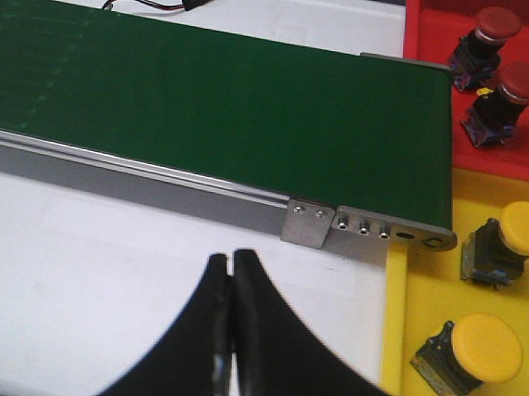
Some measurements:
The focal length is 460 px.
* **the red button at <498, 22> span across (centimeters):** 3.7
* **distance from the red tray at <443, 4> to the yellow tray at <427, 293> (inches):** 13.3
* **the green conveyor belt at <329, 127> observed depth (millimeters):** 351
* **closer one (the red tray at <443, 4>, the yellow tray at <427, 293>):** yellow tray
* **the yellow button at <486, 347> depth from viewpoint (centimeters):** 25.7
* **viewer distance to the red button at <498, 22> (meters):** 0.403
